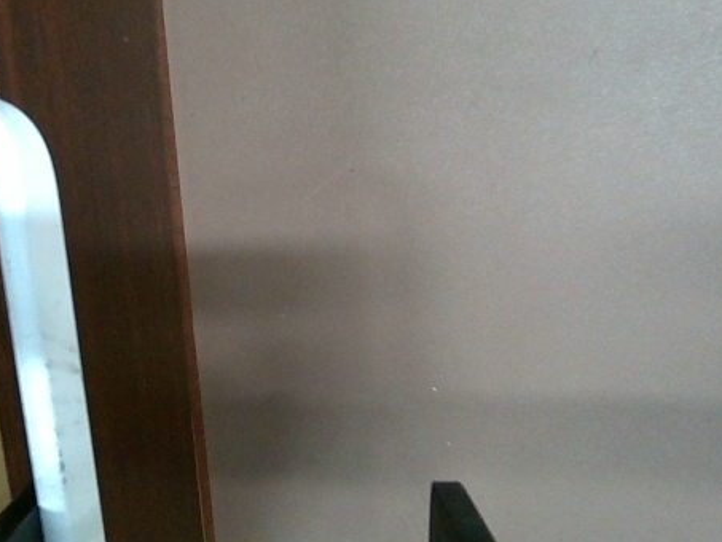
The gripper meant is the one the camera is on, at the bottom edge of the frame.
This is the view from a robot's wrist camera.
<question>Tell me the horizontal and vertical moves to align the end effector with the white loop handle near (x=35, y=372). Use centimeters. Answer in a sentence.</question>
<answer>I'd say 3.9 cm to the left and 4.8 cm up.</answer>
